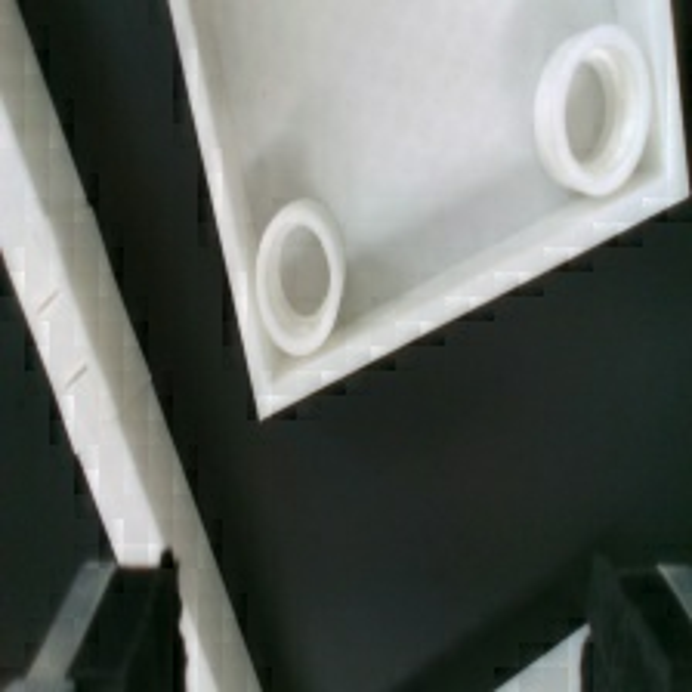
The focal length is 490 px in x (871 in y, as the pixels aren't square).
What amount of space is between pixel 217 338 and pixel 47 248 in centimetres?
6.8

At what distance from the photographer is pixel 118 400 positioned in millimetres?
200

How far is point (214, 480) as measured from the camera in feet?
0.751

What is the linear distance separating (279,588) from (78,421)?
0.097 meters

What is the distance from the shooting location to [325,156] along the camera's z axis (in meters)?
0.203

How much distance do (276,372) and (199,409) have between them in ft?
0.158

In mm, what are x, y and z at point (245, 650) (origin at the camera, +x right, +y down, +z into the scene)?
(-48, 79, 222)

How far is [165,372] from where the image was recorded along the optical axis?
0.223 meters

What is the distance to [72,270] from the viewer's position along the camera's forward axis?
0.646ft

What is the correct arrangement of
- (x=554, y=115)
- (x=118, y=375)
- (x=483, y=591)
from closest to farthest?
(x=554, y=115)
(x=118, y=375)
(x=483, y=591)

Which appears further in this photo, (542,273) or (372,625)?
(372,625)

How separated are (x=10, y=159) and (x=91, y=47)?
42 millimetres

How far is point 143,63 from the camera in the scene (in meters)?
0.207

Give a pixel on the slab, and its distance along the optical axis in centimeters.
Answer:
[434,140], 20.0 centimeters

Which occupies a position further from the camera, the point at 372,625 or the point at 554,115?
the point at 372,625

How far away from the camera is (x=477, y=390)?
0.215 metres

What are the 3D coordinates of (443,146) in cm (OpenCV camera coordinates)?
(3.8, -4.5, 20.0)

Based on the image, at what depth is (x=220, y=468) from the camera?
22.8cm
